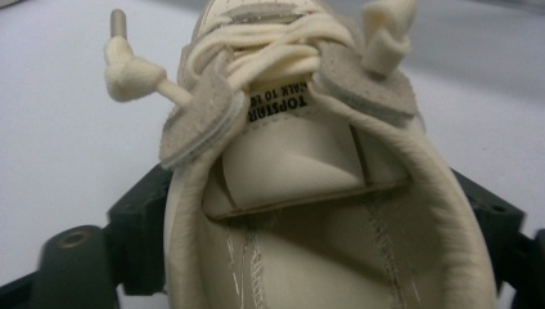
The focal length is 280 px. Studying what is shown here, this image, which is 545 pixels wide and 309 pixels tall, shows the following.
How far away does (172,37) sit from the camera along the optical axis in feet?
0.53

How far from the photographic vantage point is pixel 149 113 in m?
0.14

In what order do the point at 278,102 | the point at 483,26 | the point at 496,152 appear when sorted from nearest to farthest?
the point at 278,102 < the point at 496,152 < the point at 483,26

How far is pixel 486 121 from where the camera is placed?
0.380 ft

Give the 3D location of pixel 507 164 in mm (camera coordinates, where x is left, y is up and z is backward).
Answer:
(-91, -4, -107)

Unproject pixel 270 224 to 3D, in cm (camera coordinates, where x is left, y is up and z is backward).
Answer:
(0.0, -1.9, -7.7)

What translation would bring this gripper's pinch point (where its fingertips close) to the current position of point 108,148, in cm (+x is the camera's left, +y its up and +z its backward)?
(8.7, 0.9, -2.1)

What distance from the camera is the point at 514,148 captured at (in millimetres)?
109

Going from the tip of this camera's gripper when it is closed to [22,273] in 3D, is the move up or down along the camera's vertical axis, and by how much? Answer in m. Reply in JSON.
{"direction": "down", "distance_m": 0.041}

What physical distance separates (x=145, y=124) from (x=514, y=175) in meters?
0.16

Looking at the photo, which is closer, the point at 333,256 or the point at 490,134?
the point at 333,256

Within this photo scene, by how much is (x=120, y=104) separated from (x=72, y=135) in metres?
0.03

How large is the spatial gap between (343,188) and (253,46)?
0.04m

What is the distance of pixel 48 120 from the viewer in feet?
0.48

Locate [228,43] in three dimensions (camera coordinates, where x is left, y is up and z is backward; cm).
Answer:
(1.0, 2.5, -6.3)

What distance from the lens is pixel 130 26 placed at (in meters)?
0.17

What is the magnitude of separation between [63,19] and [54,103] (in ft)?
0.23

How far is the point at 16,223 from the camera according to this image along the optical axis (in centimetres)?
12.3

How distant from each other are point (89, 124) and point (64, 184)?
33 millimetres

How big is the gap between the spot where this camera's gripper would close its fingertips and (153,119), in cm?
7.6

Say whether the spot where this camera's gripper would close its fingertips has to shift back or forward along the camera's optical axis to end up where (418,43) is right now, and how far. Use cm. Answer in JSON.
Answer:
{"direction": "forward", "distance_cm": 2.6}

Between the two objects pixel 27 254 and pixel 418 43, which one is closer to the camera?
pixel 27 254

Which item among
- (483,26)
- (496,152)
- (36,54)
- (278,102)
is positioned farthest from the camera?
(36,54)

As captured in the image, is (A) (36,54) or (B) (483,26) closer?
(B) (483,26)

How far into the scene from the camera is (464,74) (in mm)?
127

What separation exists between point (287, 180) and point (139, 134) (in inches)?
3.98

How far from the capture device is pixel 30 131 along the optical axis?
0.474 ft
